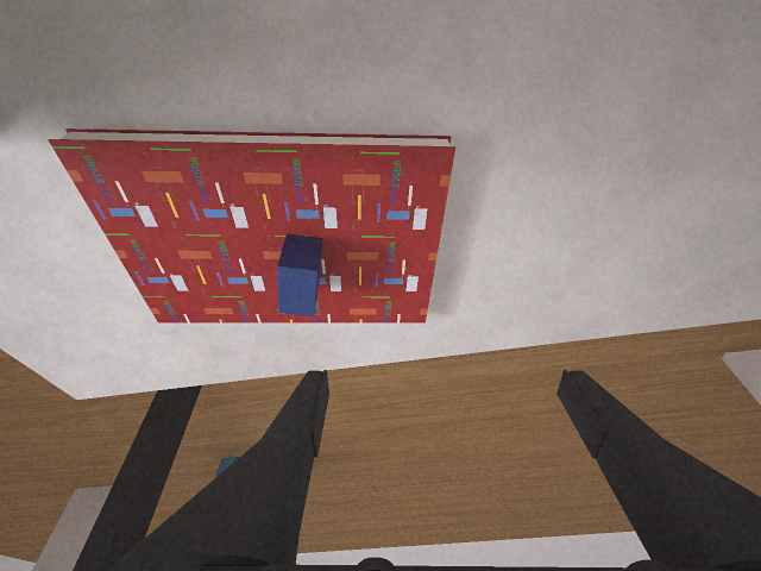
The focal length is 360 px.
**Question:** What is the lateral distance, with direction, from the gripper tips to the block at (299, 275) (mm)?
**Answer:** left: 68

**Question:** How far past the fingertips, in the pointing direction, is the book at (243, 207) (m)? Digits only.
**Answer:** 0.146

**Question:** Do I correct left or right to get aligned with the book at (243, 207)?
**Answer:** left

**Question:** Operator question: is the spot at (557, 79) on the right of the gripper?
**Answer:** Yes

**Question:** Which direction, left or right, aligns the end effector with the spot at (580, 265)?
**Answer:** right

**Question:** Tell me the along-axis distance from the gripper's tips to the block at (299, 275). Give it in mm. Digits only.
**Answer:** 121

